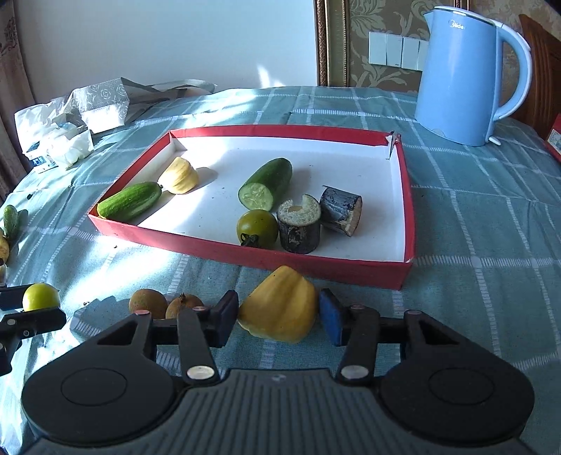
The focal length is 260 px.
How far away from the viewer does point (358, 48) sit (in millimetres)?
508

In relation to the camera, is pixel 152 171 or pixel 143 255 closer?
pixel 143 255

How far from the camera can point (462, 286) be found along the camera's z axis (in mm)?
176

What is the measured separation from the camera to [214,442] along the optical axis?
0.034 m

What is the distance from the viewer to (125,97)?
0.458m

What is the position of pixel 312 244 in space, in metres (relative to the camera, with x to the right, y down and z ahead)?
(0.027, 0.008, 0.207)

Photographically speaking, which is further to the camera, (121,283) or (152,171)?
(152,171)

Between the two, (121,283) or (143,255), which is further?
(143,255)

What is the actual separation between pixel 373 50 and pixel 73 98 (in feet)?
2.478

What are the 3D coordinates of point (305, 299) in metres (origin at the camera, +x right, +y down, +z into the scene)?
(0.014, 0.036, 0.139)

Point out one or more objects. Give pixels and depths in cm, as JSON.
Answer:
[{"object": "small green tomato", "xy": [257, 228], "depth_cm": 19.9}]

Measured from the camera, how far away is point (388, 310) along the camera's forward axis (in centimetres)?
17.3

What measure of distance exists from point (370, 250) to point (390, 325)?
0.130 metres

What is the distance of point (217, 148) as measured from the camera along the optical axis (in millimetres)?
344

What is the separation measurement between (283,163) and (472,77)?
1.113 feet

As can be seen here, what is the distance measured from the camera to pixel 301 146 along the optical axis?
0.314 m

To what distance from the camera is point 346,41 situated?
1.620 ft

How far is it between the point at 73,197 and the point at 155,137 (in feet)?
0.610
